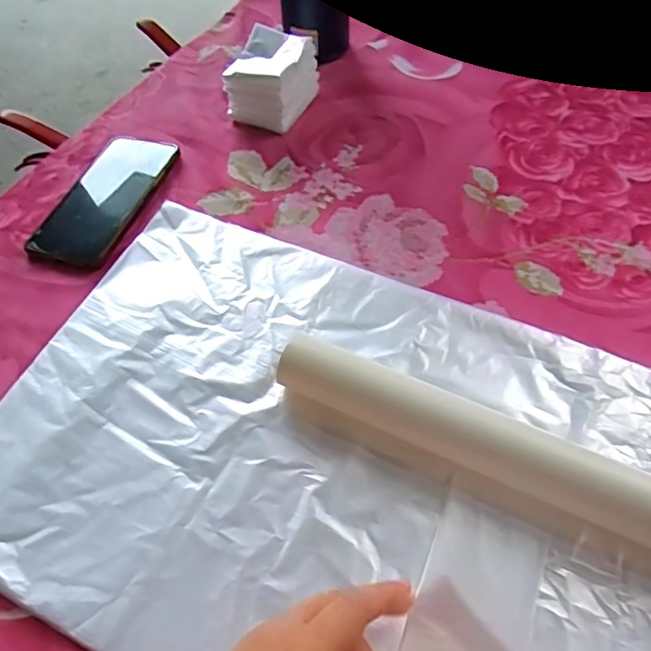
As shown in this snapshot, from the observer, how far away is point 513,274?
43.4 cm

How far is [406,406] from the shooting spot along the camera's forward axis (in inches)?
14.09

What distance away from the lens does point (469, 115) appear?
1.797 ft

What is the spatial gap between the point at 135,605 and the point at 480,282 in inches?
13.01

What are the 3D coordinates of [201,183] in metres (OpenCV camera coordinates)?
(-0.118, -0.136, 0.507)

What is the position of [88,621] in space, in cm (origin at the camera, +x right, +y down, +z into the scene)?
(-13.4, 16.7, 29.9)

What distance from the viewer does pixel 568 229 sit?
459 millimetres

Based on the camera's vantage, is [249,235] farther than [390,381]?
Yes

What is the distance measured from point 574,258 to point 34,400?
0.431 m

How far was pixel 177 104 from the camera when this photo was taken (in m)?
0.578

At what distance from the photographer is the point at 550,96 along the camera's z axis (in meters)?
0.560

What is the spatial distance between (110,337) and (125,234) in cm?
11.5

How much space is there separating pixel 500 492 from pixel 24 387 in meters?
0.336

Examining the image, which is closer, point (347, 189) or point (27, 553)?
point (27, 553)

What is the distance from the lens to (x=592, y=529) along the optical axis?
31.7cm

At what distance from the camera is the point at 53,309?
16.79 inches

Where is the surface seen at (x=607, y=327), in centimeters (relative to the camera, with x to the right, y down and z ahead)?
(21.5, 0.2, 40.4)

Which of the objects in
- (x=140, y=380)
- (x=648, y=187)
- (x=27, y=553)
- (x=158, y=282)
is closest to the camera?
(x=27, y=553)

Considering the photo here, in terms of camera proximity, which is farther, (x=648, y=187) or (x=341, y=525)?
(x=648, y=187)

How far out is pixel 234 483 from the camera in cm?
34.0

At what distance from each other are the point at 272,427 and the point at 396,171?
279mm

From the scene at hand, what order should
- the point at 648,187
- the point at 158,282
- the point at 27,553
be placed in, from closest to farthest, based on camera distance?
1. the point at 27,553
2. the point at 158,282
3. the point at 648,187

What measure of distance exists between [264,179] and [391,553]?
348 millimetres
